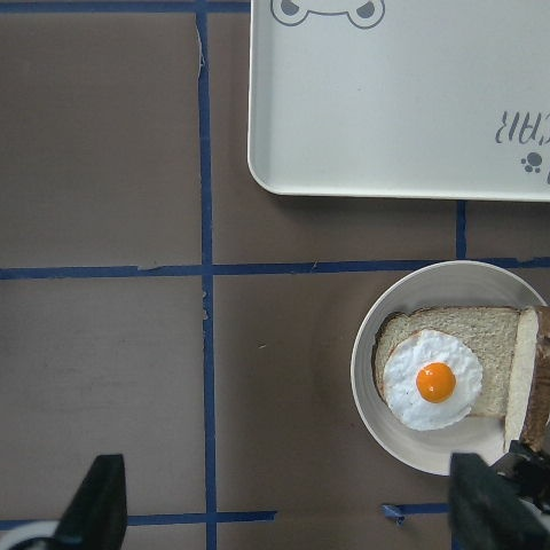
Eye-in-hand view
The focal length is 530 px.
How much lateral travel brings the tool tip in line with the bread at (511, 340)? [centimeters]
About 23.6 centimeters to the right.
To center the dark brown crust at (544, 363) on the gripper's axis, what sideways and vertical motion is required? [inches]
Shift 9.6 inches to the right and 1.9 inches down.
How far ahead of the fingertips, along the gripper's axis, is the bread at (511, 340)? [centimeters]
Estimated 33.2 centimeters.
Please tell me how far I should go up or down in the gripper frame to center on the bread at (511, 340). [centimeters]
For the arm to point straight at the bread at (511, 340), its up/down shift in the gripper's frame is 3.9 centimeters down.
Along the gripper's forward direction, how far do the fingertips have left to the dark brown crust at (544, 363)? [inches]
Roughly 11.3 inches.
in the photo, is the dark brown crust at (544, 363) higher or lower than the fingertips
The dark brown crust at (544, 363) is higher in the photo.
